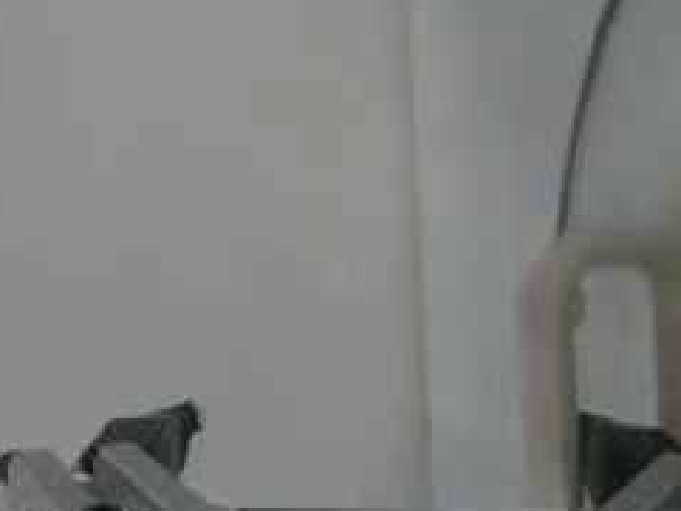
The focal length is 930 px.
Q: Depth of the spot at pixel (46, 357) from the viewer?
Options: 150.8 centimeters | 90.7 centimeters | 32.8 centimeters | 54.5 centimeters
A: 54.5 centimeters
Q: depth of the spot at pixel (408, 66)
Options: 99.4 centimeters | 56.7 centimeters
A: 56.7 centimeters
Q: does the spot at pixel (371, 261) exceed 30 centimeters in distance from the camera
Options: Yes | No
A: Yes
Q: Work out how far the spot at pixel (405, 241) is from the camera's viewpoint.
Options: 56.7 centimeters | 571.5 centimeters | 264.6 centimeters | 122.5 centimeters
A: 56.7 centimeters
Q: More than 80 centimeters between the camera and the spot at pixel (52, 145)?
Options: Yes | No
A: No
